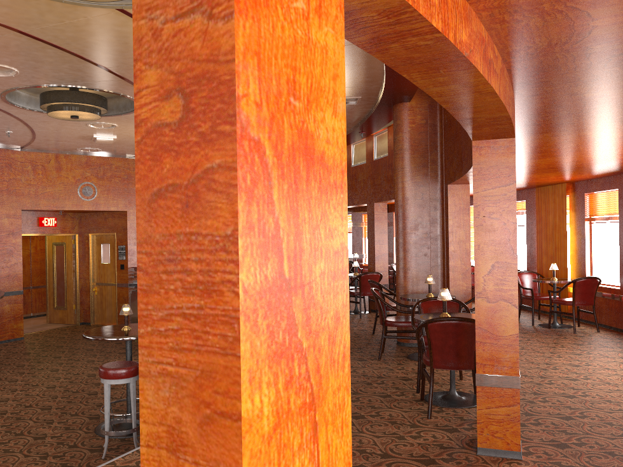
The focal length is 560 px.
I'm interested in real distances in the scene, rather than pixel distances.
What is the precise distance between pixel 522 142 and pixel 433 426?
102 inches

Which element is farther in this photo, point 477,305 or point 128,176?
point 128,176

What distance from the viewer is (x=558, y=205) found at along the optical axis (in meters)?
9.50

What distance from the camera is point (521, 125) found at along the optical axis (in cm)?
424

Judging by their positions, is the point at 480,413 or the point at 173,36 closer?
the point at 173,36

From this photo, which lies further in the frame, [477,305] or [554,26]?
[477,305]

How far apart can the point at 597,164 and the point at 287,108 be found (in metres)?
6.73

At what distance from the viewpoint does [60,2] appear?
413 centimetres

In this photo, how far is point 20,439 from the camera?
17.1 ft

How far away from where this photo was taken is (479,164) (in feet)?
12.1

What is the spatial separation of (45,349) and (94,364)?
5.76 ft

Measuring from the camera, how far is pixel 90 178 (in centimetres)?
1135

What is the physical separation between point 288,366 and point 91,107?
6.84 metres

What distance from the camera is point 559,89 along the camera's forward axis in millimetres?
3198

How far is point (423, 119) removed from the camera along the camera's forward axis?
728 cm

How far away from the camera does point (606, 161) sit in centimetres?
653

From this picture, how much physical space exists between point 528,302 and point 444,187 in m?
4.54

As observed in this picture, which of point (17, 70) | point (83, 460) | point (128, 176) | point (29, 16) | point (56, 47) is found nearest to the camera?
point (29, 16)

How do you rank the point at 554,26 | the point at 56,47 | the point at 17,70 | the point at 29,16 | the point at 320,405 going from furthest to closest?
the point at 17,70, the point at 56,47, the point at 29,16, the point at 554,26, the point at 320,405

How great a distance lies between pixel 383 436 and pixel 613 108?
2725 millimetres

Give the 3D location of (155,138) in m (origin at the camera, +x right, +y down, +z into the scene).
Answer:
(-0.29, -0.18, 1.03)

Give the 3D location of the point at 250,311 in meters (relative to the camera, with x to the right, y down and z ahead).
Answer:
(-0.10, 0.13, 0.93)

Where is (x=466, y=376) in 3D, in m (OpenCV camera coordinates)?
(1.57, 1.45, 5.71)
